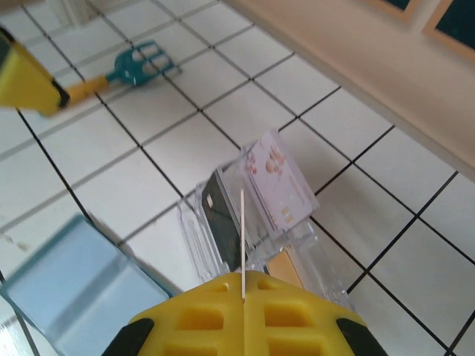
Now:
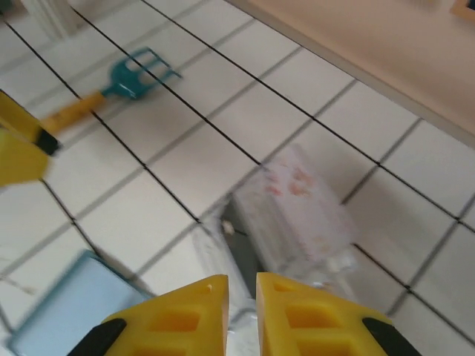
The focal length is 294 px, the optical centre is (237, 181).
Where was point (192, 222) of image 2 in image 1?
[178, 198]
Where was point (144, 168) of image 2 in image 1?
[139, 148]
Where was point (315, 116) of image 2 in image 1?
[300, 115]
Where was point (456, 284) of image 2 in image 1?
[409, 270]
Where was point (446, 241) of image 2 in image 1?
[404, 233]
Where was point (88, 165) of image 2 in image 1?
[88, 141]
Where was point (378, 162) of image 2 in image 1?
[353, 161]
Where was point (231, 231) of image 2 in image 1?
[210, 204]
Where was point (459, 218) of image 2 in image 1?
[418, 214]
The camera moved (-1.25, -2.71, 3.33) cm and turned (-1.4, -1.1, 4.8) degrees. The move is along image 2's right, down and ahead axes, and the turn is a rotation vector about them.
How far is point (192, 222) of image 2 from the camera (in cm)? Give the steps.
Same point in image 1: (178, 198)
Lens distortion: small
Corrected for the turn = (178, 198) rotated by (1.4, 1.1, -4.8) degrees = (185, 195)
Shift in y = 195 - 222 = -27 px
Pixels from centre = 195 - 181 = 14 px
Depth = (focal length * move down - pixels from centre * move ahead) / shift = (294 * (-2.71) - 14 * 3.33) / (-27) = (-796.74 - 46.62) / (-27) = -843.36 / (-27) = 31.2 cm
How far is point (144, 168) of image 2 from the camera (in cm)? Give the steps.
Same point in image 1: (139, 148)
Lens distortion: small
Corrected for the turn = (139, 148) rotated by (1.4, 1.1, -4.8) degrees = (142, 149)
Shift in y = 149 - 168 = -19 px
Pixels from centre = 149 - 181 = -32 px
Depth = (focal length * move down - pixels from centre * move ahead) / shift = (294 * (-2.71) - (-32) * 3.33) / (-19) = (-796.74 - (-106.56)) / (-19) = -690.18 / (-19) = 36.3 cm
